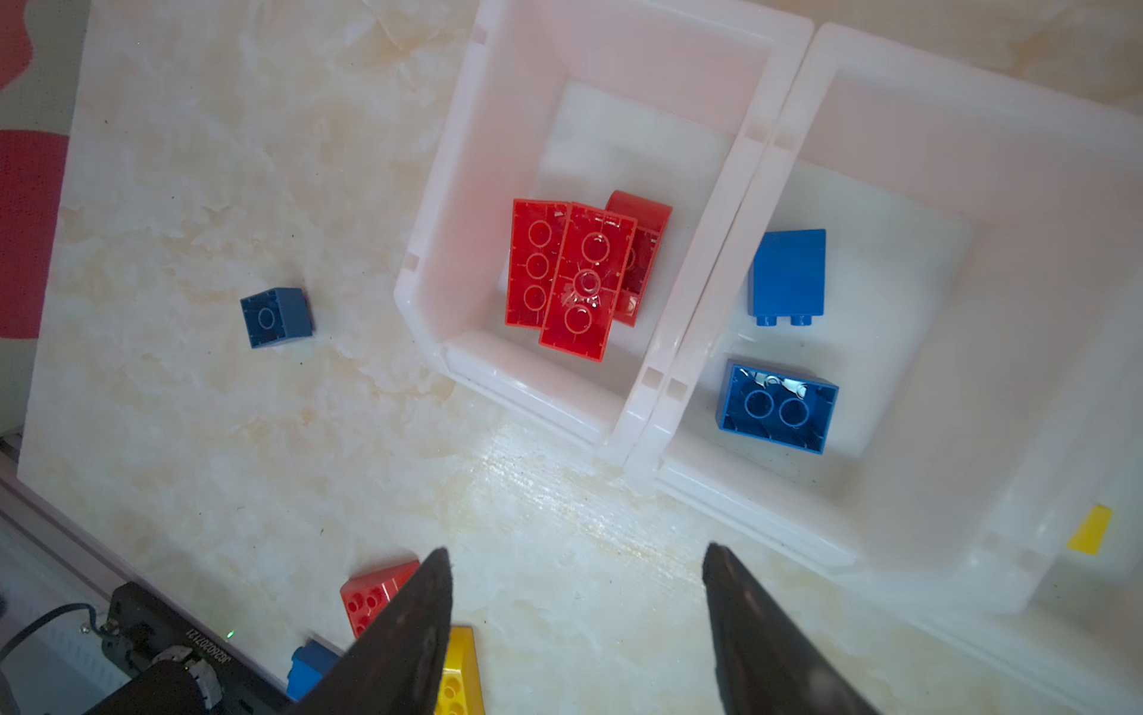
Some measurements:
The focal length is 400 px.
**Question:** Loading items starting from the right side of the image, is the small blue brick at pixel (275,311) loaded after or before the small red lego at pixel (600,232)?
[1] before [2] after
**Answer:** 2

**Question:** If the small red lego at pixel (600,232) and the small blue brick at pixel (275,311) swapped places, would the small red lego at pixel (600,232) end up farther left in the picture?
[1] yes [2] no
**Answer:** 1

